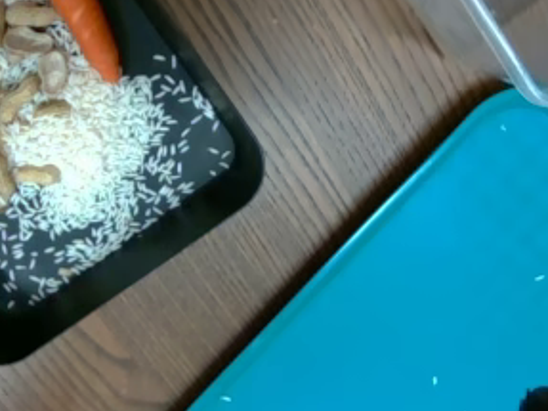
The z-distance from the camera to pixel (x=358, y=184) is 363 mm.
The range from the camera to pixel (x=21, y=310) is 348 mm.
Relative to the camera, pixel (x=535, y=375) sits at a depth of 421 mm.
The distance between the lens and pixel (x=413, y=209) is 370 mm.
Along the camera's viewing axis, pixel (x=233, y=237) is 360 mm out.
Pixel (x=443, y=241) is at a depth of 380 mm.
